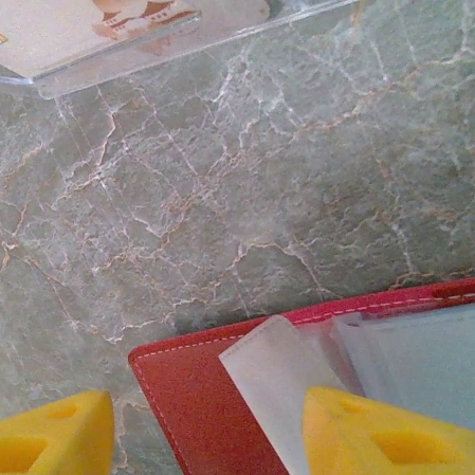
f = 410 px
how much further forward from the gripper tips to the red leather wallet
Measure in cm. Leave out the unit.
2.5
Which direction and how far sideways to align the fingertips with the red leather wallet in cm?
right: 0.9
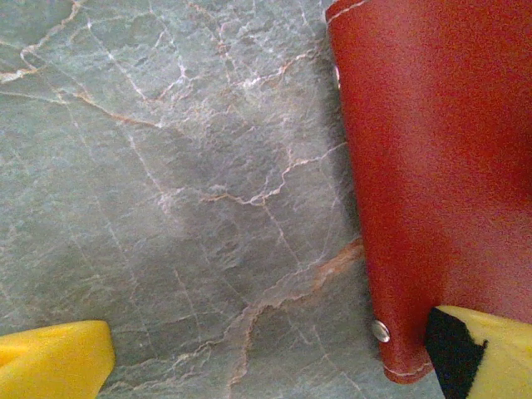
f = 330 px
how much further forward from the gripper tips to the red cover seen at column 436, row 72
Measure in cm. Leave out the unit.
1.6
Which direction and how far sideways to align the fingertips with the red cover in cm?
right: 4.1
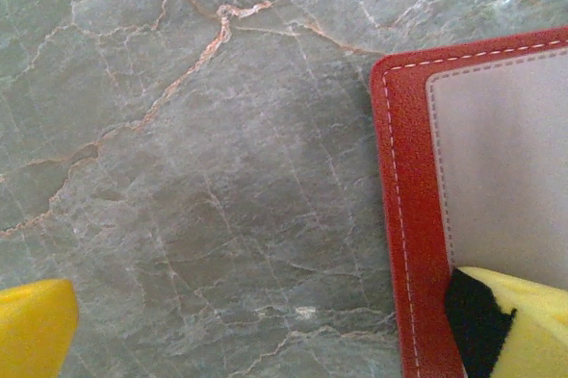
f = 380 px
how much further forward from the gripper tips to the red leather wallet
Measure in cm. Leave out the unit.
1.7
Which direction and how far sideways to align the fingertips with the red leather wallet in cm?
right: 4.7
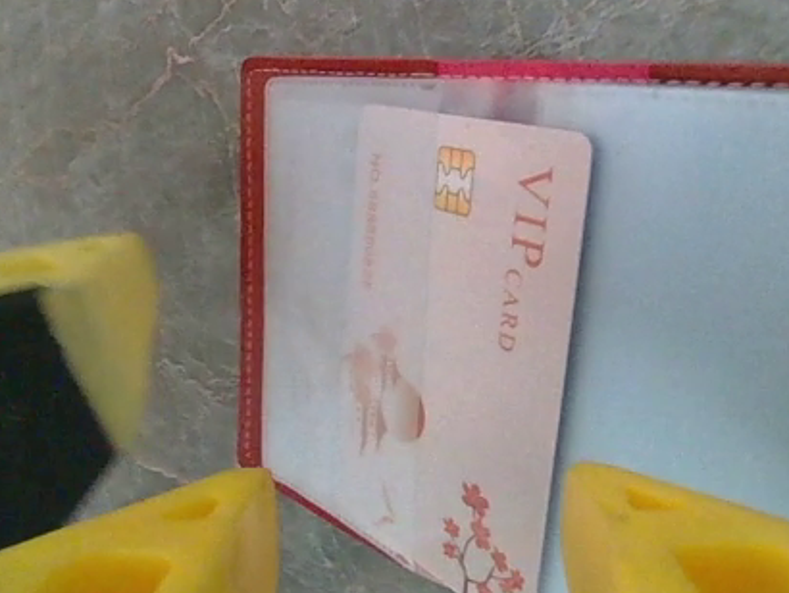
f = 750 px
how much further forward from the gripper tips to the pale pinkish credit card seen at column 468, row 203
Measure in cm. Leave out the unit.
5.6
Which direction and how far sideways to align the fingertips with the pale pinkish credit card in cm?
right: 1.0
